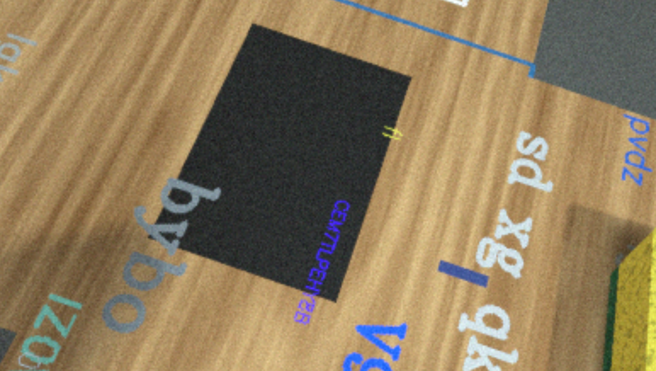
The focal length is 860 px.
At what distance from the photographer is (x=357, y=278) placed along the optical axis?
274mm

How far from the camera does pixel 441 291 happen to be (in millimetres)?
276

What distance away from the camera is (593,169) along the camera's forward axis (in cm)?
31.0

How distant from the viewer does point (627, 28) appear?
1.150ft

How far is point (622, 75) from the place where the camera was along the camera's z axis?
1.104 ft

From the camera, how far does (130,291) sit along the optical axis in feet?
0.857

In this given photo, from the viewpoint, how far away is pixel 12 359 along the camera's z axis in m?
0.245

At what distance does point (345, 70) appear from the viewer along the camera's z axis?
31.8 cm

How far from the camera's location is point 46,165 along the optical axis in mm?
280
